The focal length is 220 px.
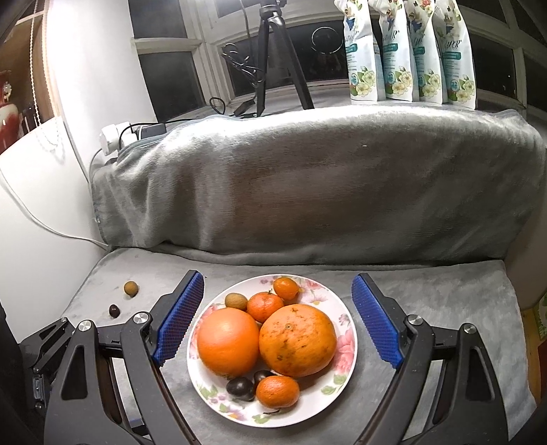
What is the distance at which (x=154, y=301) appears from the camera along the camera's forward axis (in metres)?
0.30

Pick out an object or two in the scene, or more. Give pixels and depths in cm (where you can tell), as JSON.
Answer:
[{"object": "grey blanket", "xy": [433, 311], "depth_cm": 18.4}, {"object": "pouches", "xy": [408, 47]}, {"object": "speckled orange", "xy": [298, 341], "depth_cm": 15.8}, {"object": "loose longan", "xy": [131, 289], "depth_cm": 31.1}, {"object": "mandarin", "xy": [265, 306], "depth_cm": 21.5}, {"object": "smooth orange", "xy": [228, 342], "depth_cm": 16.9}]

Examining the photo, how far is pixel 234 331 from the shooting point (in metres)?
0.18

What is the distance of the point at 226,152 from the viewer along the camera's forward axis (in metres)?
0.23

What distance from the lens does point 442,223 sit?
0.20m

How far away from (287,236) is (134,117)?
0.59 m

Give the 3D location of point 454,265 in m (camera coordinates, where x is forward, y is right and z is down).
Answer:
(0.216, 0.249, 0.062)

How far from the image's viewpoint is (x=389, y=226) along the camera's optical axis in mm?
227

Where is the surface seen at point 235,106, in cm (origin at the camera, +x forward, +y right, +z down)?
(89.4, -18.0, -54.0)

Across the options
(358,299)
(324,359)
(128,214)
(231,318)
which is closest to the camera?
(358,299)

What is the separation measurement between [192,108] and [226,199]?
826 millimetres

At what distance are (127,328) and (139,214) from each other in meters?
0.35

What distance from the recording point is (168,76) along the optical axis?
2.175ft

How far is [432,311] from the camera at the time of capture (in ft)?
0.60

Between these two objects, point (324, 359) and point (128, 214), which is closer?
point (324, 359)

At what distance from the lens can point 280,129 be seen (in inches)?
8.04

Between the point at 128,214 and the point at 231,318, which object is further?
the point at 128,214

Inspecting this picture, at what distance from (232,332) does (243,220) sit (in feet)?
0.47
